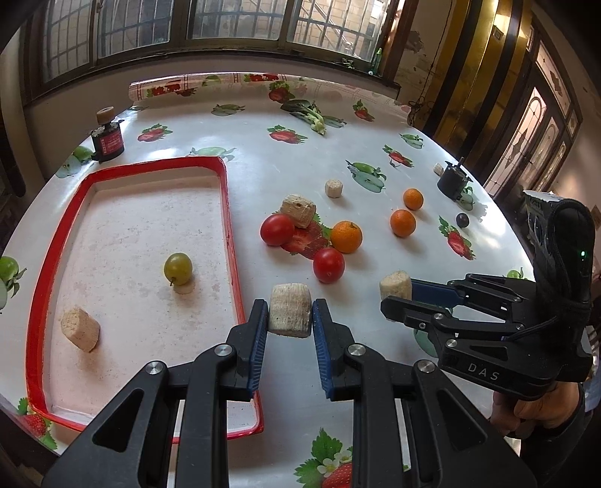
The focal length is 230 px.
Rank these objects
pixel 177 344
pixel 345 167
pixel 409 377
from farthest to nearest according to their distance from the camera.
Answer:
pixel 345 167 → pixel 177 344 → pixel 409 377

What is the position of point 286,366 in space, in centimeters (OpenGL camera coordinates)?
(-0.1, -9.4, -16.4)

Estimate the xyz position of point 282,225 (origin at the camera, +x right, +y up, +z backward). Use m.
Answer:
(-0.006, 0.021, -0.226)

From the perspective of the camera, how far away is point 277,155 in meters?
0.36

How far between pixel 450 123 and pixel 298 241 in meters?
1.50

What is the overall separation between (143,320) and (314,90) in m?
0.69

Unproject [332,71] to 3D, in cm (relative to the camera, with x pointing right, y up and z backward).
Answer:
(25.7, 103.2, -106.3)

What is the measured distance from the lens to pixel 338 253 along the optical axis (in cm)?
21.2

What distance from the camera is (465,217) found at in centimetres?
32.8

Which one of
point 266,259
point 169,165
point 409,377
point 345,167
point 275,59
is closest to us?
point 409,377

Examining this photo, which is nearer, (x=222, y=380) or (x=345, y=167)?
(x=222, y=380)

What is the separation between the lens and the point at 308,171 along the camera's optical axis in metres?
0.34

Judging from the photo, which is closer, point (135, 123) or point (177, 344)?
point (177, 344)

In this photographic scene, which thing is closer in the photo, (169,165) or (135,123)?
(169,165)

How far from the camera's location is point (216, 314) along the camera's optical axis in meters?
0.18

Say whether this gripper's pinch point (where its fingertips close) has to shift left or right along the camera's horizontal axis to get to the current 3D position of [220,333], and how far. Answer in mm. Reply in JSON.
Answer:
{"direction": "left", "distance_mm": 54}

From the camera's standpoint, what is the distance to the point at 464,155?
1.13 meters

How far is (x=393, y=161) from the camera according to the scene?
17.41 inches

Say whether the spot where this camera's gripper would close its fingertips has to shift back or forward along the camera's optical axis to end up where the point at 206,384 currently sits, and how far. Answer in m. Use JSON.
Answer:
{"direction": "back", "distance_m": 0.069}

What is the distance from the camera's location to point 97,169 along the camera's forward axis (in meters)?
0.28

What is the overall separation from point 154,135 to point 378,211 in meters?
0.43

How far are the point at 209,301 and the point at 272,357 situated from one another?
7.1 cm

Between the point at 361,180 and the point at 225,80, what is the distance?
41.4 cm

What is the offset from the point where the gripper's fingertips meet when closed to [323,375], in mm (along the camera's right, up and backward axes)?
(14, -15, 52)

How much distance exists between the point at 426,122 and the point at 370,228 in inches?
60.17

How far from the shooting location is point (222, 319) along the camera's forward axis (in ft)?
0.59

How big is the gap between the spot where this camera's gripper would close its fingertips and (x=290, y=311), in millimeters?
15
